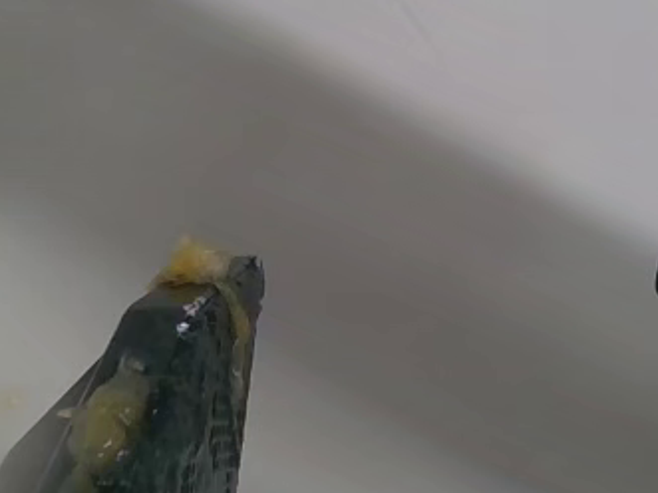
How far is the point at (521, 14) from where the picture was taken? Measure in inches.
That's 9.2 inches.
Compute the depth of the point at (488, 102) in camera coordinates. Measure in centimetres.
21.6 centimetres from the camera.
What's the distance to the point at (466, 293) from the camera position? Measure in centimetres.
It's 18.7 centimetres away.
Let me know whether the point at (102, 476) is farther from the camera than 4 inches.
no
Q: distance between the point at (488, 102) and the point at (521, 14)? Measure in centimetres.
Around 3.8 centimetres, point to point.
